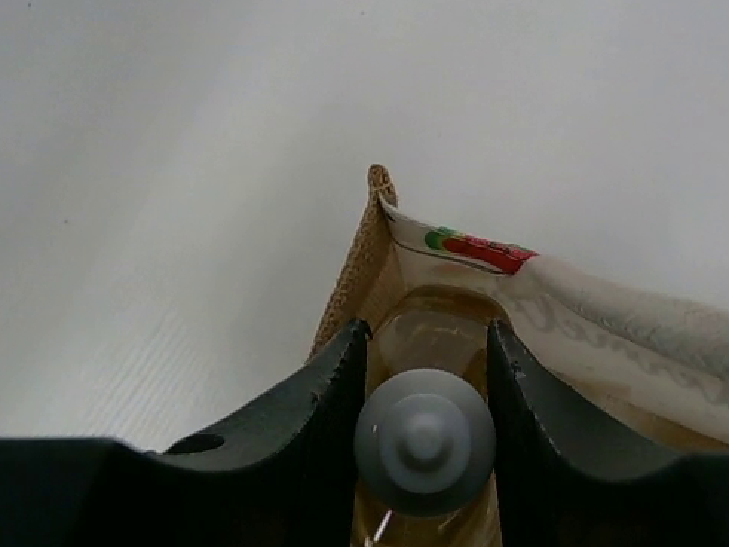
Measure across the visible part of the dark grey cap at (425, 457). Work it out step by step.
True span ≈ 2.8 cm
Edges: (425, 369), (425, 516)
Span in pixels = 516 - 369 = 147 px
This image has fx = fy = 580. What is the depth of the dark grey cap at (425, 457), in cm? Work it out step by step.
Distance from the camera = focal length · true span / span in pixels = 580 · 2.8 / 147 = 11.0 cm
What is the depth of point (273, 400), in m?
0.094
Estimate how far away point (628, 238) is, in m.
0.328
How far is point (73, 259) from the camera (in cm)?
31.6
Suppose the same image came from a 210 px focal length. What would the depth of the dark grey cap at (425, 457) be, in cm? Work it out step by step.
Distance from the camera = focal length · true span / span in pixels = 210 · 2.8 / 147 = 4.0 cm
